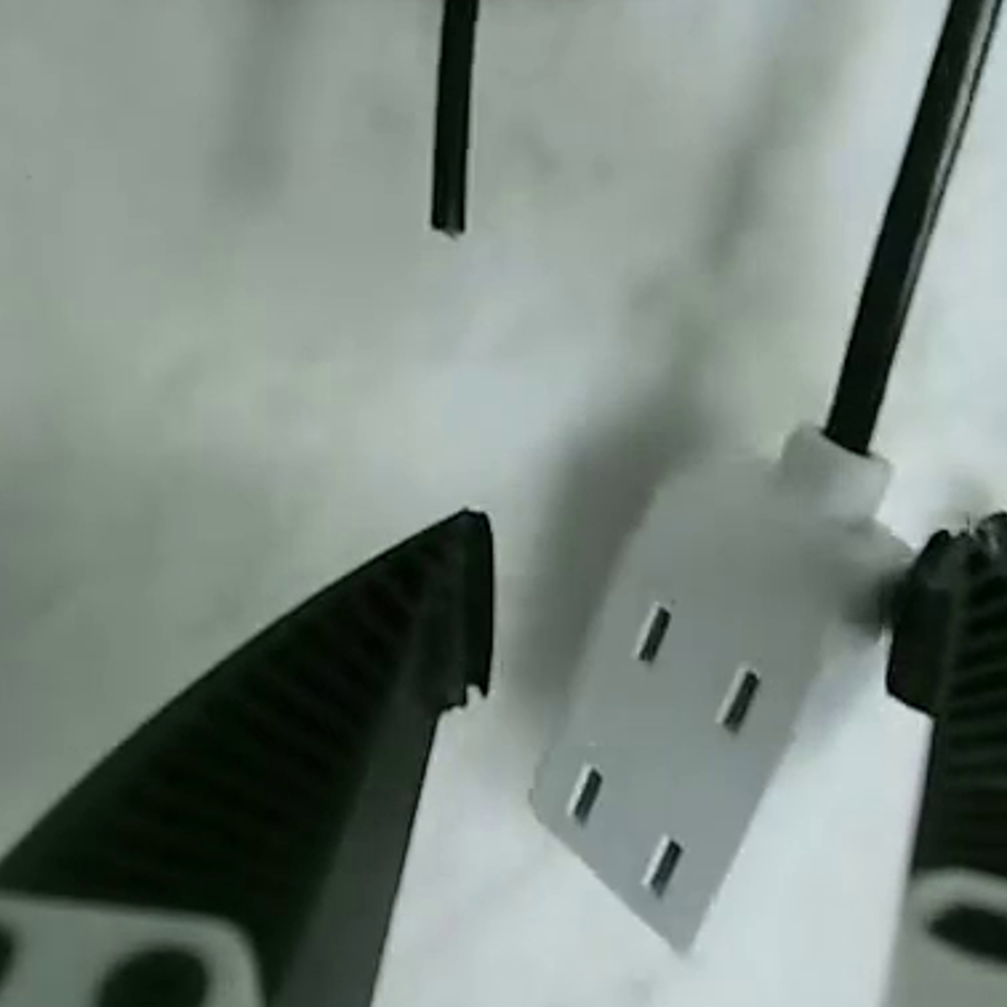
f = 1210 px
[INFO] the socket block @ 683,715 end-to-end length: 0.063 meters
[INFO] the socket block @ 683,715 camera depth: 0.149 meters
